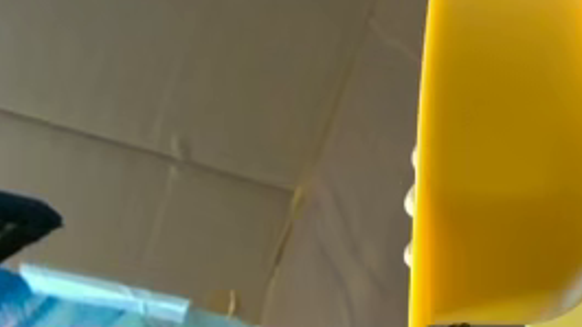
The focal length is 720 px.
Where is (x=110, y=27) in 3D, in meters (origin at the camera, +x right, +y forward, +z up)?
(-0.223, 0.942, 0.173)

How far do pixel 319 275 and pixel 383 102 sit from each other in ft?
0.695

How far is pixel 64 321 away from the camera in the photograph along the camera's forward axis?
1.070 meters

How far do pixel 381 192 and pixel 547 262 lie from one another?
0.605 m

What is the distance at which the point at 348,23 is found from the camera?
3.129 ft

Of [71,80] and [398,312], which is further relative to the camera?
[71,80]

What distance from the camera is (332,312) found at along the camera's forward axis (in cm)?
73.3

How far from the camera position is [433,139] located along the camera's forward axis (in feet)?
0.301

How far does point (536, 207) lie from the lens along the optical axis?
90mm

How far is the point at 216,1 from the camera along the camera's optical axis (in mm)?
937

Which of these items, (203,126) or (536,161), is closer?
(536,161)

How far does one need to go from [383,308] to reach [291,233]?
427 mm

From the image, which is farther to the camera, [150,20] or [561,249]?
[150,20]

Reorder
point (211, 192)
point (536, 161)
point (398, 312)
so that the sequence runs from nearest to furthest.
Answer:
1. point (536, 161)
2. point (398, 312)
3. point (211, 192)

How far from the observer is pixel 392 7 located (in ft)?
2.783

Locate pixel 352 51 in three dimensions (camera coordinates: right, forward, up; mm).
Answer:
(86, 965, 152)

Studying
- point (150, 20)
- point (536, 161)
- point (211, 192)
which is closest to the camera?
point (536, 161)

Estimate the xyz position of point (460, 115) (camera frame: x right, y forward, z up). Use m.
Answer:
(0.022, 0.092, 0.006)

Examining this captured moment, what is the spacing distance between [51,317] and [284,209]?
0.362 m

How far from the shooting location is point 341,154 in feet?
2.894

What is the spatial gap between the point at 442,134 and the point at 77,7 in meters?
0.906

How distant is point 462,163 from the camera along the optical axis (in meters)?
0.091
